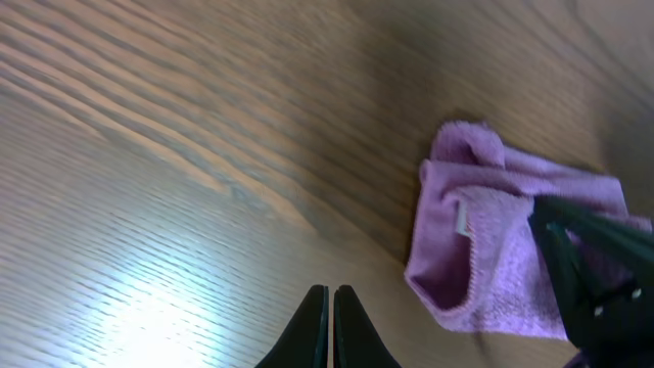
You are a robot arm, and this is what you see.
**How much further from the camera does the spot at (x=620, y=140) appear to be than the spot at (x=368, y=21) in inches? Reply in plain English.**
That's about 1.4 in.

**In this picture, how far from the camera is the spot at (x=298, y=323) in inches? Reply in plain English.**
About 2.7 in from the camera.

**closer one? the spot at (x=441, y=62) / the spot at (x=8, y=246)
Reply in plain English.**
It's the spot at (x=8, y=246).

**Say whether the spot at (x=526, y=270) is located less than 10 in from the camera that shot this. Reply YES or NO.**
YES

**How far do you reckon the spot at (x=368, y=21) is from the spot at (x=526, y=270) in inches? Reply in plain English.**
I'd say 7.4 in.

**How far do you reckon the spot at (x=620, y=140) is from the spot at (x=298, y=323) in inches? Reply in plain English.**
Just about 12.0 in.

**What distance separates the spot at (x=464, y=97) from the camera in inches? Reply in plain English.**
Around 9.1 in.

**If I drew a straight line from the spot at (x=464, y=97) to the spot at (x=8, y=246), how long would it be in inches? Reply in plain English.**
I get 11.4 in.

